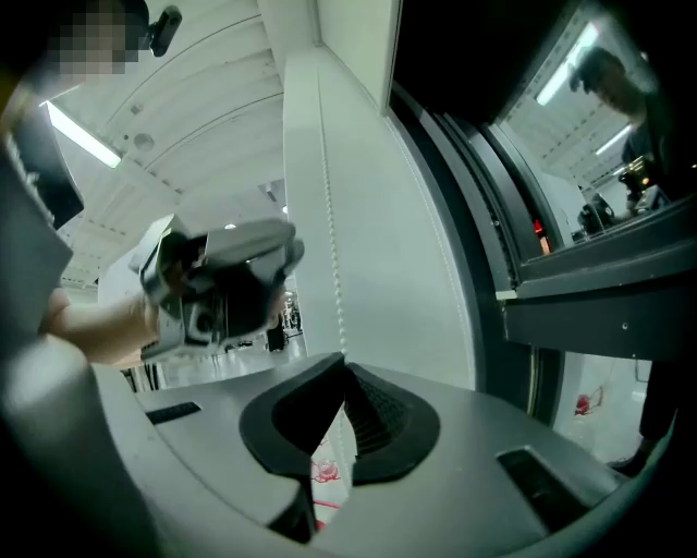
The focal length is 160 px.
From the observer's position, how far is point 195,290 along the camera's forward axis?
0.123 meters

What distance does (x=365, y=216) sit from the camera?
0.246 meters

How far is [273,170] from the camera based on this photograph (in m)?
1.493

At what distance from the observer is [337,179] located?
0.847ft

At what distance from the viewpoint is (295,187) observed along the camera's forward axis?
0.860ft

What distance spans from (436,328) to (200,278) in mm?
282

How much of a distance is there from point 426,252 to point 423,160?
0.166m

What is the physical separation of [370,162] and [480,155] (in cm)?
18.6

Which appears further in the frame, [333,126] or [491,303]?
[333,126]

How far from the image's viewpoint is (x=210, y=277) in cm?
13.0

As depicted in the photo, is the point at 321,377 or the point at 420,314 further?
the point at 420,314

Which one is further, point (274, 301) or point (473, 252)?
point (473, 252)

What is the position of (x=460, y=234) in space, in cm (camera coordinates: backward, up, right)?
(-20.8, 6.5, 16.6)

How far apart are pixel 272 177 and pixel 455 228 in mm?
1910

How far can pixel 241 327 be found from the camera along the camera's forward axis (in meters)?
0.147

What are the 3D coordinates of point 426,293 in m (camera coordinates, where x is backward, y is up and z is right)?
(-0.222, -0.021, 0.115)

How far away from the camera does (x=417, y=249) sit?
9.22 inches

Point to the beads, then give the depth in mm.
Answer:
[331, 227], 246 mm
